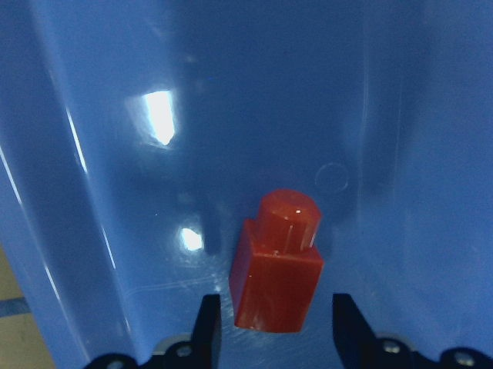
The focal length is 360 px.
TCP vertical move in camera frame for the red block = up
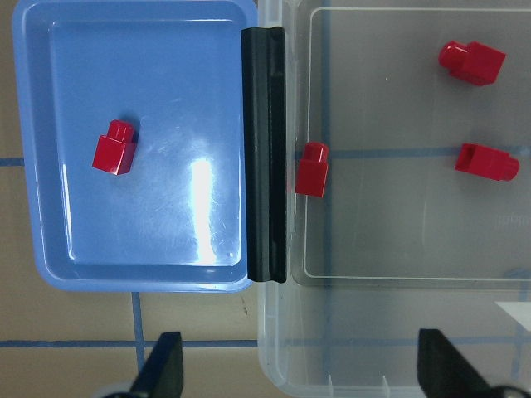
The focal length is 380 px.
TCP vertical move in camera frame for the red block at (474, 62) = up
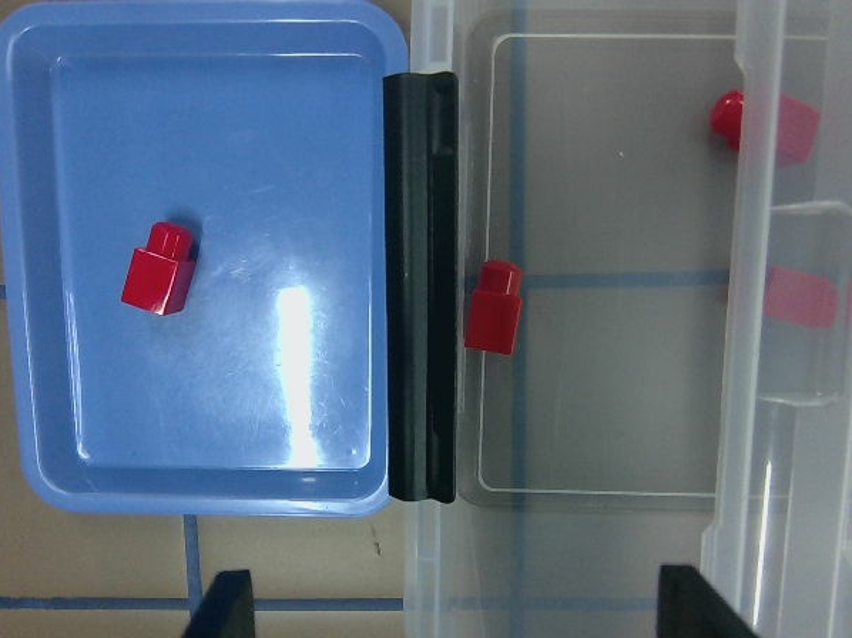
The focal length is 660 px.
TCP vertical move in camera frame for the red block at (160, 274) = up
